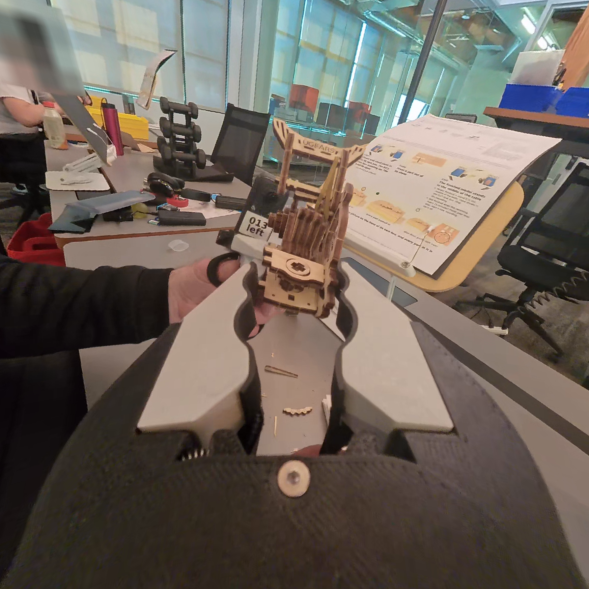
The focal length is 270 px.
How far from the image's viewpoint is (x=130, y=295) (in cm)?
31.1

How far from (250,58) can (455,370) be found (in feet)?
18.84

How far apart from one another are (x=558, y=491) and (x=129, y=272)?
605 mm

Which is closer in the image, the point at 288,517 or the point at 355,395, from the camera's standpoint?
the point at 288,517

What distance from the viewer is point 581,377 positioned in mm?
1636

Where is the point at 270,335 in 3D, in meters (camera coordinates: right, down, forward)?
(-0.045, 0.075, 0.496)

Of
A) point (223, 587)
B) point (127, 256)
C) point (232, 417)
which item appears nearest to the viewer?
point (223, 587)

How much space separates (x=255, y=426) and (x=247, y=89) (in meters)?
5.63

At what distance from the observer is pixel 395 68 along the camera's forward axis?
4.70 m

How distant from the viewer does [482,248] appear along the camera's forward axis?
0.41 metres

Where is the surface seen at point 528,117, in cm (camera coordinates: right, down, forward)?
(109.1, -82.2, 125.0)

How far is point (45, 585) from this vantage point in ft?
0.13

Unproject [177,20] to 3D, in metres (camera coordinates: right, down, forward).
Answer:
(-1.674, -3.919, 3.854)

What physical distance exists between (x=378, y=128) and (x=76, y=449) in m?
5.84

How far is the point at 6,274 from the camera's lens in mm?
292

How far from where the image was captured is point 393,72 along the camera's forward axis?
473.6 cm

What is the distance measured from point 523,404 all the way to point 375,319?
551mm

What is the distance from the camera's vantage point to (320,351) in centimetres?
48.5

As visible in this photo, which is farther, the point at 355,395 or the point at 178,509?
the point at 355,395

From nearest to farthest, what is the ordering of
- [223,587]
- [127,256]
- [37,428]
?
[223,587] → [37,428] → [127,256]

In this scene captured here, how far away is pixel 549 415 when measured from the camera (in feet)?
1.49

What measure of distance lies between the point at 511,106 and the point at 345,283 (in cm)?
186.7

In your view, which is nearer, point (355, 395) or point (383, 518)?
point (383, 518)
